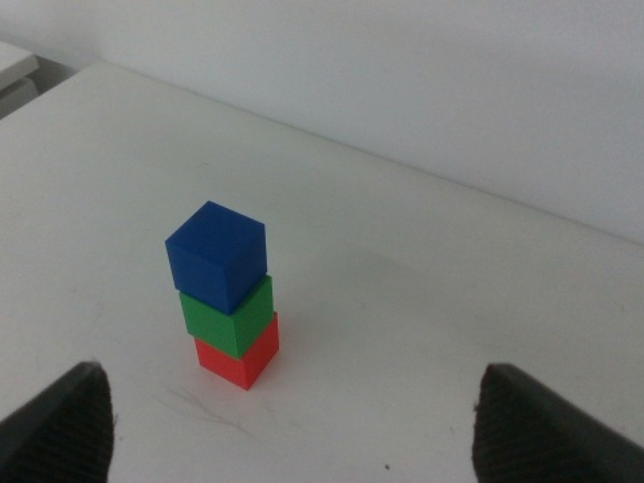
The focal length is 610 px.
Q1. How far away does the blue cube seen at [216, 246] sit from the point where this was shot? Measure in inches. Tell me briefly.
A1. In this image, the depth of the blue cube seen at [216, 246] is roughly 16.2 in.

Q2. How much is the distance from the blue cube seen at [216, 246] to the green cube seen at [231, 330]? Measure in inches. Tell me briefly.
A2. The blue cube seen at [216, 246] and the green cube seen at [231, 330] are 2.7 in apart.

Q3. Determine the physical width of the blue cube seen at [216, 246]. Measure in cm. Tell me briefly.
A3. The span of the blue cube seen at [216, 246] from edge to edge is 7.0 cm.

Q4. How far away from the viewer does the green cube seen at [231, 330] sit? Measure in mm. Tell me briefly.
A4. Along the camera's viewing axis, the green cube seen at [231, 330] is 439 mm out.

